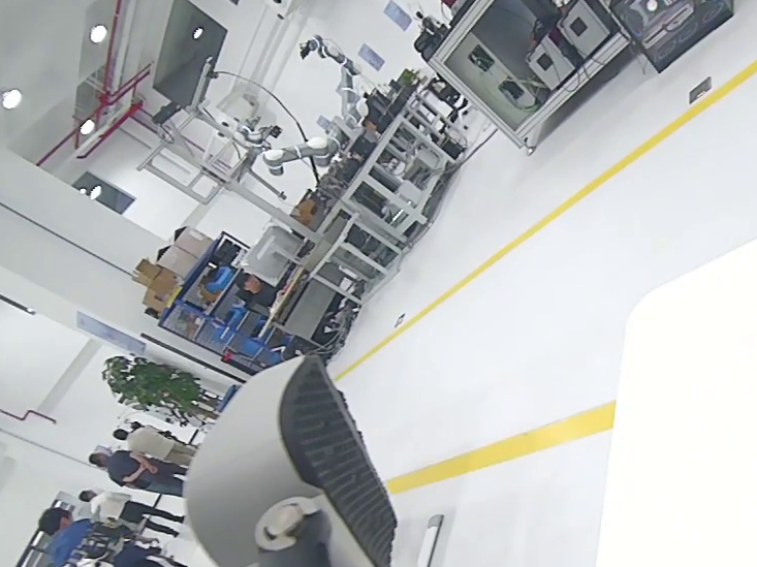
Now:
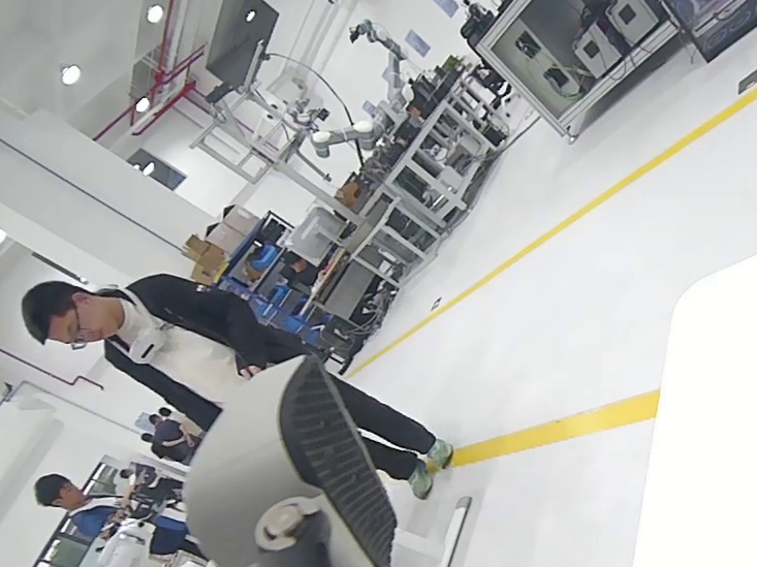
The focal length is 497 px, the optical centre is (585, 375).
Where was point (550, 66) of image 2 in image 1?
[505, 79]
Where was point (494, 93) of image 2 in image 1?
[450, 106]
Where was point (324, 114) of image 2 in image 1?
[276, 131]
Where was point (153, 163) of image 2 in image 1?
[100, 187]
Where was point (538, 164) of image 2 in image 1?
[497, 176]
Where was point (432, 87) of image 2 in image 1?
[387, 101]
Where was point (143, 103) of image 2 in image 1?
[87, 125]
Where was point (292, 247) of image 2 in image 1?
[248, 267]
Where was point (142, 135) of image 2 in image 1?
[87, 158]
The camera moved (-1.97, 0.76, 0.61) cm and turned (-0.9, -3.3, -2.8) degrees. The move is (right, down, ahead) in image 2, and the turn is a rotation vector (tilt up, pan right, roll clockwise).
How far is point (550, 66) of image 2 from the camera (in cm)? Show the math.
In image 1: (505, 79)
Lens distortion: small
Without the rotation = (505, 79) rotated by (0.9, 3.3, 2.8) degrees = (548, 67)
Disparity in x = 548 - 550 = -2 px, too small to triangulate
Estimated depth ~ 320.7 cm
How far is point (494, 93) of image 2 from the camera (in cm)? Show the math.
In image 1: (450, 106)
Lens distortion: small
Without the rotation = (450, 106) rotated by (0.9, 3.3, 2.8) degrees = (493, 94)
Disparity in x = 493 - 494 = -1 px, too small to triangulate
Estimated depth ~ 498.6 cm
